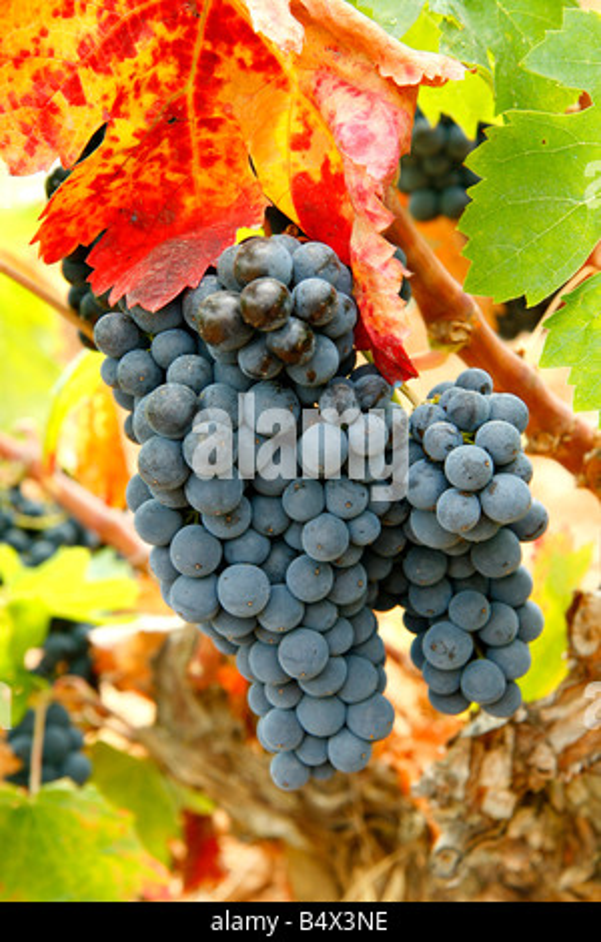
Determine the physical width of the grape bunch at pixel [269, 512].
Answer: 8.3 centimeters
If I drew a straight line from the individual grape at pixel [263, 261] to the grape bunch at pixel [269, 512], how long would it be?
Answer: 7.6 centimeters
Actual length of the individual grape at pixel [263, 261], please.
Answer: 1.6 centimeters
